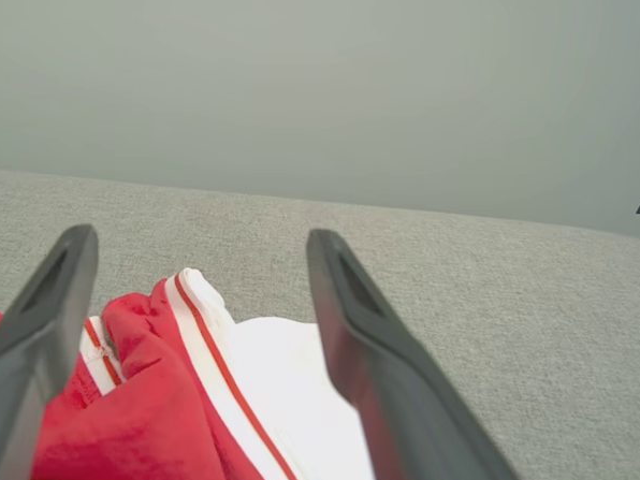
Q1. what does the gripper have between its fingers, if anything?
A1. looks like red and white fabric, not clearly gripped

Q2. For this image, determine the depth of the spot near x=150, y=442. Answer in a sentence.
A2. It's about 0.165 m away.

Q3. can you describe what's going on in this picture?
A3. a crumpled bit of red and white fabric with striped trim lies on a grey textured surface. two dark grey gripper fingers reach in from the bottom, and there's a plain pale wall behind.

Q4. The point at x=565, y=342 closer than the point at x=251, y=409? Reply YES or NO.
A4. NO

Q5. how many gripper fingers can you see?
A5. there are two gripper fingers in view.

